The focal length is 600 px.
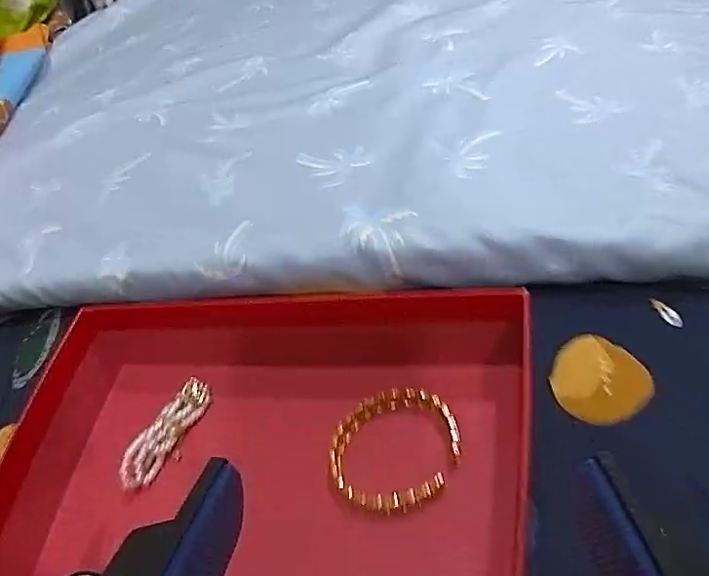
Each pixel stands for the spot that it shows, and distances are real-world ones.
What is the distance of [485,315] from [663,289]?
10.6 centimetres

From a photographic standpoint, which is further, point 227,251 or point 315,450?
point 227,251

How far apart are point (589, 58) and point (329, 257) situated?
25.9 centimetres

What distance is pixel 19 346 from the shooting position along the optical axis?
0.40m

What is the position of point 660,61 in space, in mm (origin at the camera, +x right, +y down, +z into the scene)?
(222, -171, 385)

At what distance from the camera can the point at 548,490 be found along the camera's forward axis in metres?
0.23

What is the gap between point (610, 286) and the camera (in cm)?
29.1

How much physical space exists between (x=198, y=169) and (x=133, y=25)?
0.49 metres

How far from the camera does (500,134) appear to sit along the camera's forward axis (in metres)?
0.35

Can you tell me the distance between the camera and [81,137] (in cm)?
50.8

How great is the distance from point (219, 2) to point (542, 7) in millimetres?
428

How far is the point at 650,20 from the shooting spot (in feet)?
1.44

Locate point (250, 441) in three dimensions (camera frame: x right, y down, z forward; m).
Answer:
(-0.051, 0.074, 0.283)

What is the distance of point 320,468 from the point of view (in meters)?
0.26

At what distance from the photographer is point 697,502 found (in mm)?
202

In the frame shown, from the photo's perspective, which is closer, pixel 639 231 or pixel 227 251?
pixel 639 231

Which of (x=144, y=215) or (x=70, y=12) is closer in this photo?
(x=144, y=215)

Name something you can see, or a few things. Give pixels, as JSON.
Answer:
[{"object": "red tray", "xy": [519, 441]}, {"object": "gold bangle", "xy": [395, 454]}, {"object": "pearl bracelet", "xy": [165, 431]}]
